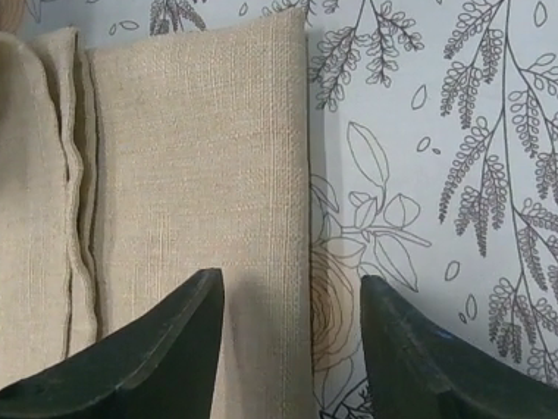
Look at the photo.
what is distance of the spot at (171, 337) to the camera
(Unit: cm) 9.7 centimetres
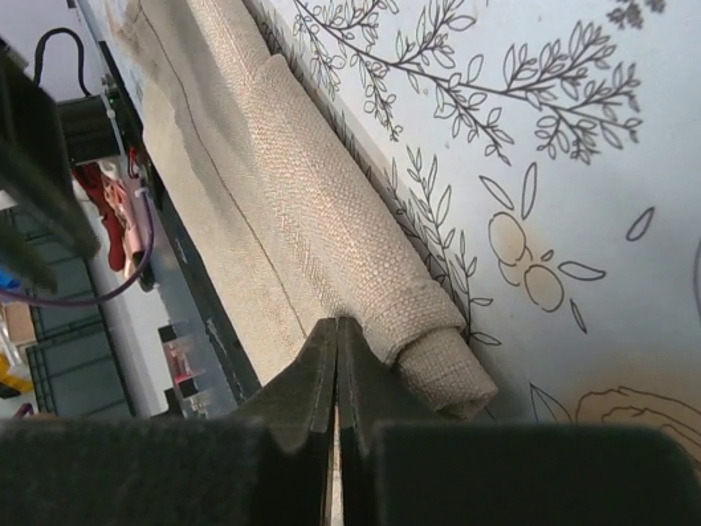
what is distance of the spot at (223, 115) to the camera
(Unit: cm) 18.4 centimetres
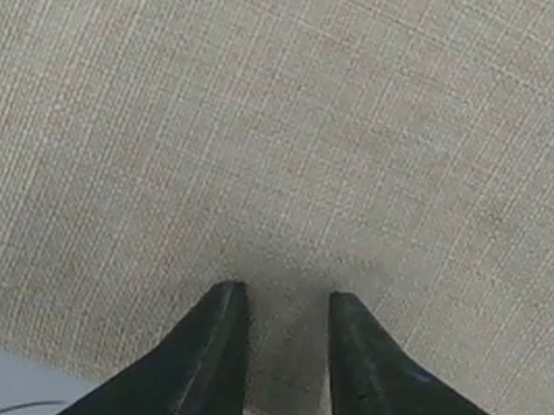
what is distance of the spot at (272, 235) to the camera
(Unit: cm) 14.9 centimetres
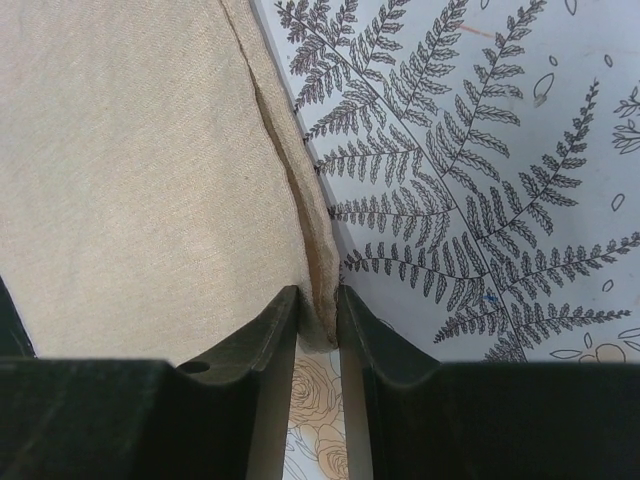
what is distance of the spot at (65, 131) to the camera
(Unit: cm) 21.5 centimetres
